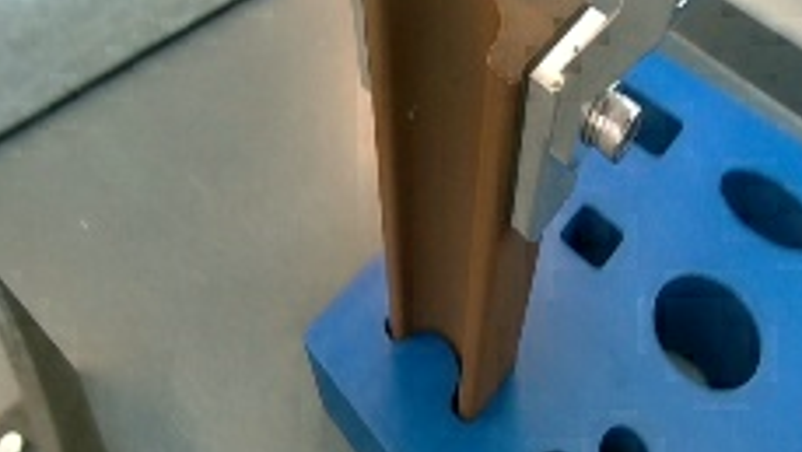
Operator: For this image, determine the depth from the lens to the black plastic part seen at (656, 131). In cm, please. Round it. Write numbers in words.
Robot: Thirty centimetres.
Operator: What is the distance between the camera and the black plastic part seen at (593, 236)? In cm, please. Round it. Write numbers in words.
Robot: Twenty-six centimetres.
